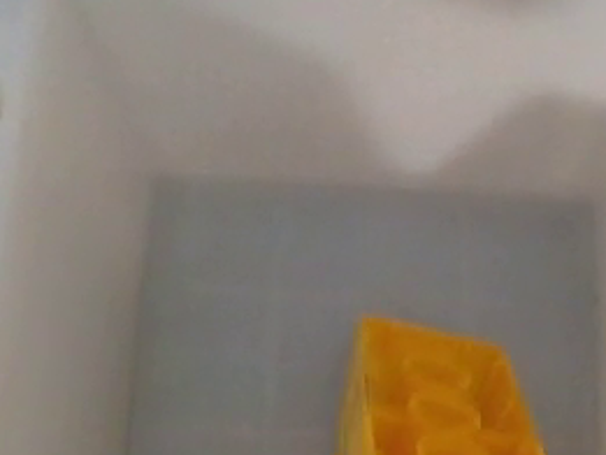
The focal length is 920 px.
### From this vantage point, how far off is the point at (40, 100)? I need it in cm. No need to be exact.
Measured from the camera, the point at (40, 100) is 14 cm away.

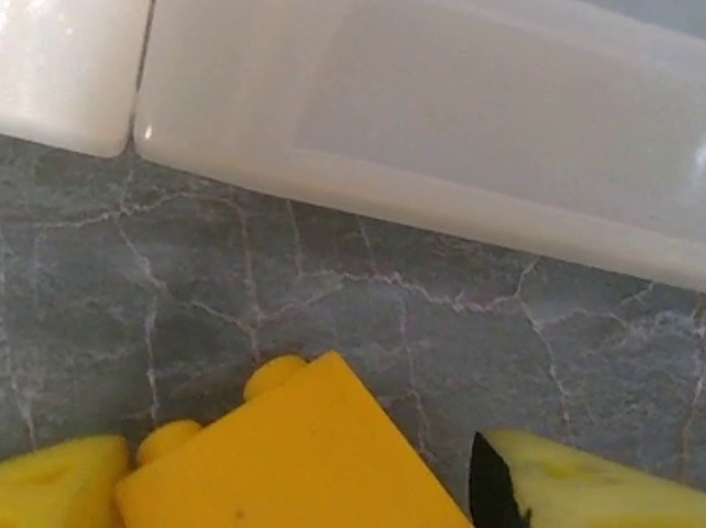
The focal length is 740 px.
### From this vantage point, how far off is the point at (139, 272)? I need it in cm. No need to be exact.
Measured from the camera, the point at (139, 272) is 10 cm away.

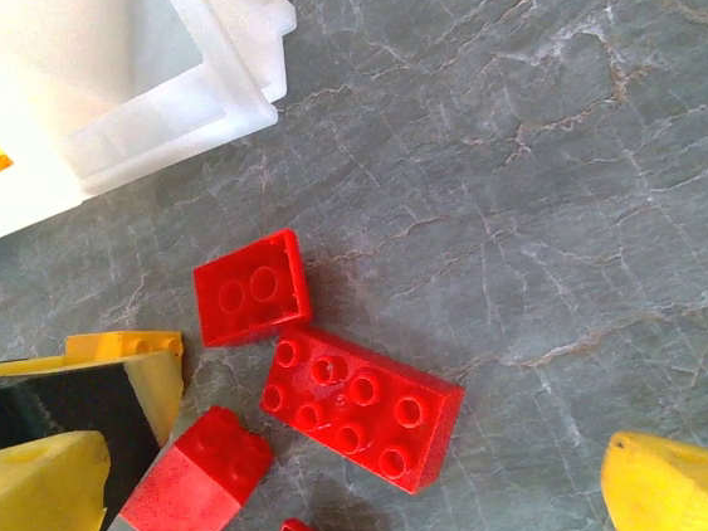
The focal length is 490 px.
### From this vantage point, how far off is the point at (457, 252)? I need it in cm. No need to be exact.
Measured from the camera, the point at (457, 252) is 17 cm away.

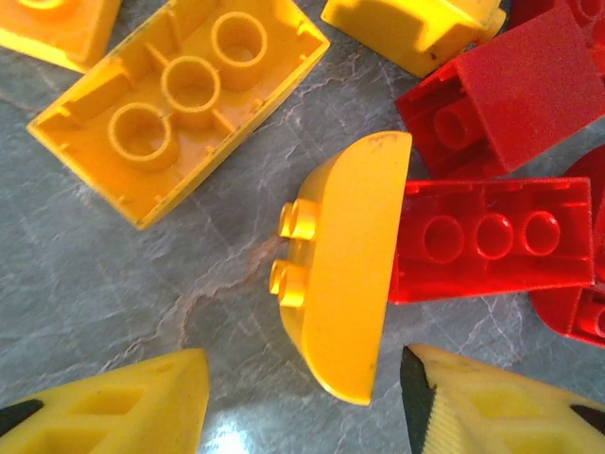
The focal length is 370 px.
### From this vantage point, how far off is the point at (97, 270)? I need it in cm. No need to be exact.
Measured from the camera, the point at (97, 270) is 10 cm away.

